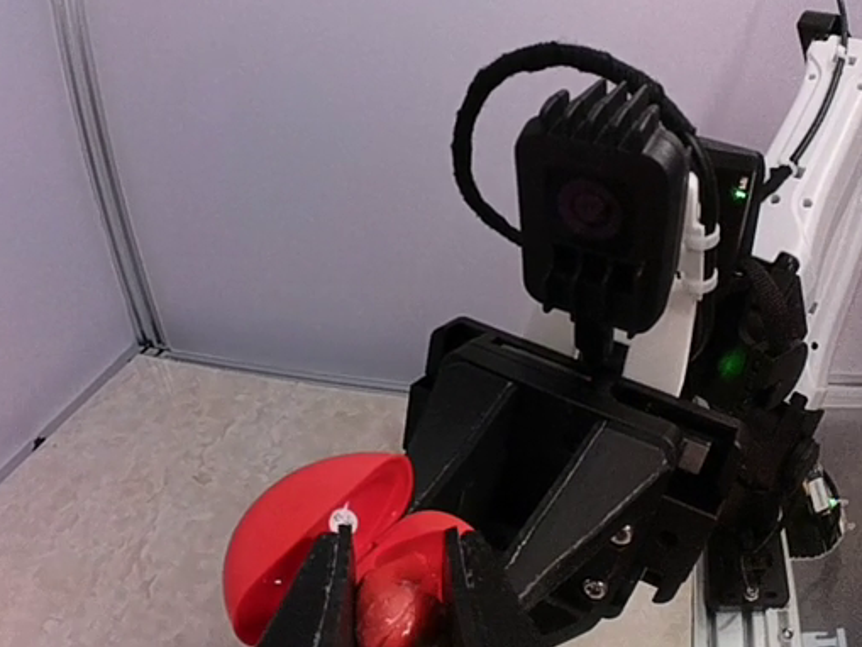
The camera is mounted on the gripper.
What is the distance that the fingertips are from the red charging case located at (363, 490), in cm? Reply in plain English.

Distance from the fingertips to the red charging case: 1.3 cm.

